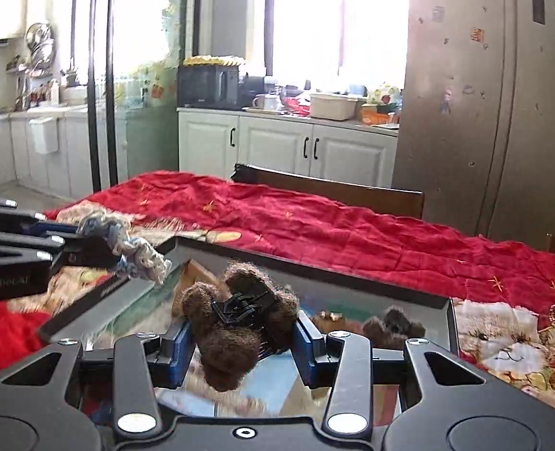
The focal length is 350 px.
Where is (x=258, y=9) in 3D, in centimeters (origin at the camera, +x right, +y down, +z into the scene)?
(-9.8, -148.0, 214.6)

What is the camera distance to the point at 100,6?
1.511 metres

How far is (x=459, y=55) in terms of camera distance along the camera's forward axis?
1122 millimetres

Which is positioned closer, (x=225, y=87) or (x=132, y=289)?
(x=132, y=289)

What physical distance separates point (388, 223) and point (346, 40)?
188.8 centimetres

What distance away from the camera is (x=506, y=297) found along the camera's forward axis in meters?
0.396

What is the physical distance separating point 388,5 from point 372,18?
14.4 cm

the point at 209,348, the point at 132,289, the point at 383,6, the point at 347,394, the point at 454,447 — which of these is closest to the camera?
the point at 454,447

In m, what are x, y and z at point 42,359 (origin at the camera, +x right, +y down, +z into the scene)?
(-0.057, 0.033, 0.069)

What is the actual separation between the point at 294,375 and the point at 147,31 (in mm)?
2302

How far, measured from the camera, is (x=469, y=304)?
15.06 inches

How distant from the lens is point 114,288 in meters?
0.326

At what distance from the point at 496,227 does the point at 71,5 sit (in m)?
4.149

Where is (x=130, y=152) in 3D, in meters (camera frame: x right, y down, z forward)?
(-0.900, -0.454, 2.050)

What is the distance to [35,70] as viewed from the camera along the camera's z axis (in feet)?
9.738

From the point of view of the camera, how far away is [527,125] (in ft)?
3.578

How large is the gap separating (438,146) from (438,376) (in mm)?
1385

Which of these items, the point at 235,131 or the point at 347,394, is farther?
the point at 235,131

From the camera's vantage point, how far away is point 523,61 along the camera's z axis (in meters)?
1.015

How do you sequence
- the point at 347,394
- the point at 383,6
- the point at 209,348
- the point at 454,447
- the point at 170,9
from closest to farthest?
the point at 454,447 < the point at 347,394 < the point at 209,348 < the point at 383,6 < the point at 170,9

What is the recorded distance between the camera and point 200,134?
2149 mm

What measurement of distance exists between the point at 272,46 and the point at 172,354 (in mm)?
2510

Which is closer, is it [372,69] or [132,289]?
[132,289]
